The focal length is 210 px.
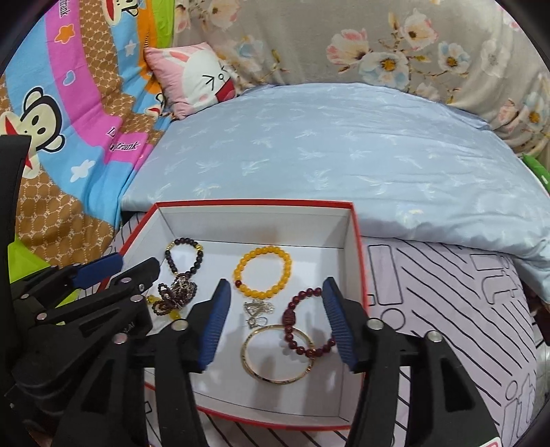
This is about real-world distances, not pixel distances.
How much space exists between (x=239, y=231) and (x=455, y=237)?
0.269 metres

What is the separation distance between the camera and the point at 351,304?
3.55 inches

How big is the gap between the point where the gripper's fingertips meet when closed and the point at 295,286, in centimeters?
8.2

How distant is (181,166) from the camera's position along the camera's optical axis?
34.6 centimetres

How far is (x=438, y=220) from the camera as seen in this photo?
20.2cm

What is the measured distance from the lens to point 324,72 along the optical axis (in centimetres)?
71.0

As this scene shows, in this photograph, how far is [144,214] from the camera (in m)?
0.321

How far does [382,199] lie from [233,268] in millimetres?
192

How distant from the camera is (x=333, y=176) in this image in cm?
27.8

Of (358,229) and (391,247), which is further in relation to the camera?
(391,247)

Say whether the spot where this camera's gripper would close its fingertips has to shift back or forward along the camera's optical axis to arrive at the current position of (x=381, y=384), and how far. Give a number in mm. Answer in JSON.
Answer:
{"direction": "back", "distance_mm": 85}

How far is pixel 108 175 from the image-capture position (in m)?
0.325

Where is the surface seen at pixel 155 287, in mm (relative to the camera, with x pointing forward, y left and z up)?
(219, 144, -67)

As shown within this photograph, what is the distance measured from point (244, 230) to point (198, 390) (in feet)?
0.571

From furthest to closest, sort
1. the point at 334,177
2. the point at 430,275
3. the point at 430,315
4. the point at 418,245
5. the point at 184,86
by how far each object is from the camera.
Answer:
the point at 184,86 → the point at 334,177 → the point at 418,245 → the point at 430,275 → the point at 430,315

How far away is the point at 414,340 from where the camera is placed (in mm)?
66

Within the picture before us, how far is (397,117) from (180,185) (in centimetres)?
60.0

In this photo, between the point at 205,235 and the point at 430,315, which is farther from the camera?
the point at 205,235

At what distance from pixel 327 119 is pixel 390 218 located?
0.353 m

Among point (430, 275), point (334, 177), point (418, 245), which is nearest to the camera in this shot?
point (430, 275)

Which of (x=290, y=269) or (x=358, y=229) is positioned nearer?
(x=358, y=229)

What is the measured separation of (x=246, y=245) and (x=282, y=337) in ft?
0.385

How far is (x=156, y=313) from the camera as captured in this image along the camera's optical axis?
0.190m

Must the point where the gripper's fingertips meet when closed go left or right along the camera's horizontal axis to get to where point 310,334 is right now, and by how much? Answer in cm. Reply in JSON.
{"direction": "right", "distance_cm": 2.9}

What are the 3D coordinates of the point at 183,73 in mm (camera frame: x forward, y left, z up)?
(558, 335, 568)

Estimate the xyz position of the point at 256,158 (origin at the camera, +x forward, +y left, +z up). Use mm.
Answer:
(332, 31, 118)

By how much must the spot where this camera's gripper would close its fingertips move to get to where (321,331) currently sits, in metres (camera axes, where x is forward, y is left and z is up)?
(0.042, -0.039, -0.052)
